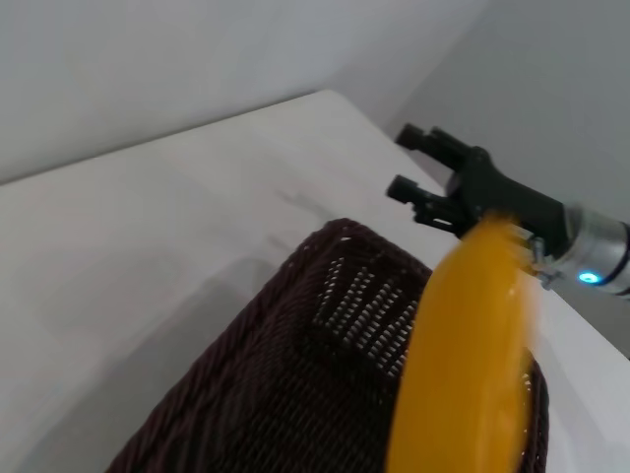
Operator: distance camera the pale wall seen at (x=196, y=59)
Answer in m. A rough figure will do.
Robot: 0.60 metres
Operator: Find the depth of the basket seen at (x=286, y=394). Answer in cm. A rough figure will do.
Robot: 52 centimetres
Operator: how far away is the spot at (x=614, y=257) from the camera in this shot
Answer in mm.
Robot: 516 millimetres
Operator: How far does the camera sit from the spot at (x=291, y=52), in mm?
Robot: 740 millimetres
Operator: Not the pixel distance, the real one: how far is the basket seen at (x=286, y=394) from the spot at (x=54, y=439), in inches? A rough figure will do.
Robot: 7 inches
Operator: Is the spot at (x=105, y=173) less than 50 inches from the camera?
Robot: Yep
